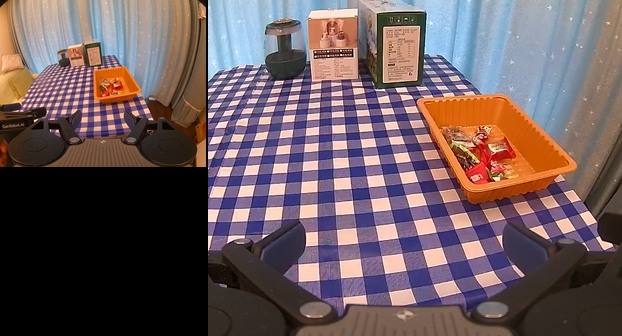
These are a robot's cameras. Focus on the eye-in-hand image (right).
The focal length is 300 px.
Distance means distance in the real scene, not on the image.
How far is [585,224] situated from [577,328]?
0.47 meters

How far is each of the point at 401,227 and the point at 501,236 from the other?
0.479ft

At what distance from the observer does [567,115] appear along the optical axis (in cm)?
125.0

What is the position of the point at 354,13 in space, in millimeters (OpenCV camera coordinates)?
(-160, -413, 719)

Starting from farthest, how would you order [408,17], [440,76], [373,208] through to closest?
[440,76], [408,17], [373,208]

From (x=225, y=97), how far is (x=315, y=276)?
0.60 m

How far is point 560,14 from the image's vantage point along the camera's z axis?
0.92m

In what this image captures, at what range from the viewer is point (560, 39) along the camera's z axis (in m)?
0.98

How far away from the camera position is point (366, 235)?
1.355ft

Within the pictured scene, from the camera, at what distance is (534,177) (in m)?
0.43

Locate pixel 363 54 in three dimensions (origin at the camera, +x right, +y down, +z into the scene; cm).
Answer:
(-15.9, -35.3, 88.7)

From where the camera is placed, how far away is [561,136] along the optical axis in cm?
132.7

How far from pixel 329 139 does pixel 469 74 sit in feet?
2.40

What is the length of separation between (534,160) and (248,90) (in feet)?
2.43

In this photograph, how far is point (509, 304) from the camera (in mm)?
64

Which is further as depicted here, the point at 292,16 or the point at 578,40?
the point at 578,40

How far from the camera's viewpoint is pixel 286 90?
2.393 feet

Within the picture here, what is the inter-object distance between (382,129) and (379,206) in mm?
215

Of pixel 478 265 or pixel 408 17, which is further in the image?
pixel 408 17

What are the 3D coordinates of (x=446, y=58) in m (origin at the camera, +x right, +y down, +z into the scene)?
(0.118, -0.399, 1.053)

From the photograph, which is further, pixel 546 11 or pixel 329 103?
pixel 546 11

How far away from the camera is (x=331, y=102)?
0.69 meters

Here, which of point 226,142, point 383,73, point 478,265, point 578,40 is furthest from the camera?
point 578,40
